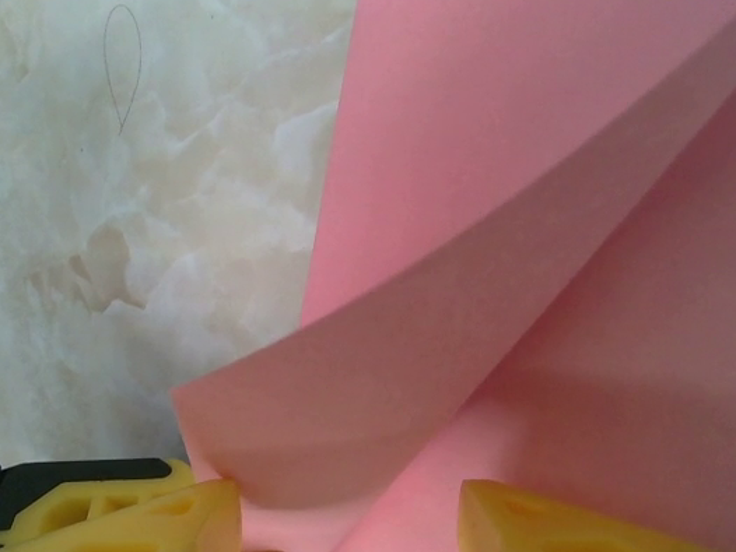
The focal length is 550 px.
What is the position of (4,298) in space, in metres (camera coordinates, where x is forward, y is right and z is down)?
(0.227, -0.155, 0.009)

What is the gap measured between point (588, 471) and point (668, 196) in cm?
4.6

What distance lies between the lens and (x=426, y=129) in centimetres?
10.0

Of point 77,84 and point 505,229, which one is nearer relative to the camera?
point 505,229

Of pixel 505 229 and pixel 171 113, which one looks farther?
pixel 171 113

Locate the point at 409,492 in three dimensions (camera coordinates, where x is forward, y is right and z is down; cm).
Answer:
(11.4, 0.9, 4.6)

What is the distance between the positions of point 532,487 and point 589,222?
48 millimetres

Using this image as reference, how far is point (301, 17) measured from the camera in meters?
0.11

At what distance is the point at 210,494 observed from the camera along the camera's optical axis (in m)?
0.08

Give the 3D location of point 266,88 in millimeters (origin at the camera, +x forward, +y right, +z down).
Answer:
(121, -22, -41)

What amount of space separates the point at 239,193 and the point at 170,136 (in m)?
0.03

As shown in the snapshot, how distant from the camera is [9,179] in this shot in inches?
8.05

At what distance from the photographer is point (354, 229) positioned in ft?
0.37

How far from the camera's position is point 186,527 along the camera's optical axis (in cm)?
7.0

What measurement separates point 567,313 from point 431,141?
0.04 meters

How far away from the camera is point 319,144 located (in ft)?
0.38

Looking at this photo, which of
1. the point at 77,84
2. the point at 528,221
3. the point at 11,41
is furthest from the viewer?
the point at 11,41

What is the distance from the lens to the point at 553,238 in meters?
0.09

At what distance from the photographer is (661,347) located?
83 millimetres

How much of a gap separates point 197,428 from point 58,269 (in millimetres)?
129

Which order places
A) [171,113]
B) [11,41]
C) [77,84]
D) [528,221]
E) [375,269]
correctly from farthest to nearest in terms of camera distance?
1. [11,41]
2. [77,84]
3. [171,113]
4. [375,269]
5. [528,221]

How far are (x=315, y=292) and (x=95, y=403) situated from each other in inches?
4.69
